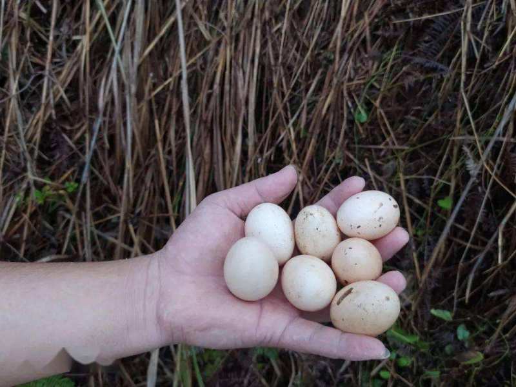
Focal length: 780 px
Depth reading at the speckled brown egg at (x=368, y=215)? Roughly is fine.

532 millimeters.

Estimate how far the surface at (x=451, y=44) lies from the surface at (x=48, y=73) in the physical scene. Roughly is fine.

332 millimeters or so.

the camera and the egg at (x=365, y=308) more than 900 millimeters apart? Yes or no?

no

